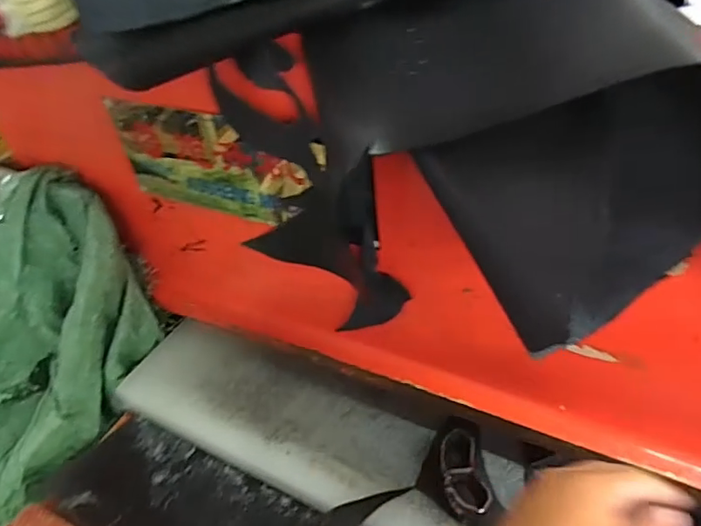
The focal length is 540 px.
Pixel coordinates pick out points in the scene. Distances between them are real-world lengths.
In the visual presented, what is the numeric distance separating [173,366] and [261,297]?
162 millimetres

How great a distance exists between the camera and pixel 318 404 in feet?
1.93

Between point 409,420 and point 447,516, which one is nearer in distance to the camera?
point 447,516

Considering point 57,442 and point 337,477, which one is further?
point 57,442

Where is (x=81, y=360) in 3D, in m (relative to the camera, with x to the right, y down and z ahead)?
(-0.297, 0.108, 0.584)

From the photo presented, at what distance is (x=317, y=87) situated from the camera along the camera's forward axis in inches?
14.53

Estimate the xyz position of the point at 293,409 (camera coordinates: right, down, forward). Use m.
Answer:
(-0.064, 0.163, 0.589)

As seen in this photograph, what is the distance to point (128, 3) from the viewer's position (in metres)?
0.35

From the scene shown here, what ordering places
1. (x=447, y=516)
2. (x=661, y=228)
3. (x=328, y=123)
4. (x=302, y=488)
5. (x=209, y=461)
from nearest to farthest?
1. (x=661, y=228)
2. (x=328, y=123)
3. (x=447, y=516)
4. (x=302, y=488)
5. (x=209, y=461)

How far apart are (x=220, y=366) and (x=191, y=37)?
0.40m

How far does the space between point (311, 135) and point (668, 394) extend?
342 millimetres

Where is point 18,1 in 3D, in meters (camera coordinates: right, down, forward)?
(-0.239, -0.188, 0.387)

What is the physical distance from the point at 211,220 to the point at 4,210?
0.24m

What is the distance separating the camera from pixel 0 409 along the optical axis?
0.64 metres

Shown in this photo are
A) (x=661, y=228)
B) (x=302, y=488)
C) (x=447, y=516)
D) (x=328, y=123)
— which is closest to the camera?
(x=661, y=228)

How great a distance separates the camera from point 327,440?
542mm

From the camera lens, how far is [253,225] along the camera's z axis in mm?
528

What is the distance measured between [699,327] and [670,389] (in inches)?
2.57

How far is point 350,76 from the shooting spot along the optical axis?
34.4 cm

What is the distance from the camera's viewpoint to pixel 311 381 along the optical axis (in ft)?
2.00

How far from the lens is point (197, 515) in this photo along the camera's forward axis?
0.54 metres

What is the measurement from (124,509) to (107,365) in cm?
16.5

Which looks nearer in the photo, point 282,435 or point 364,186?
point 364,186
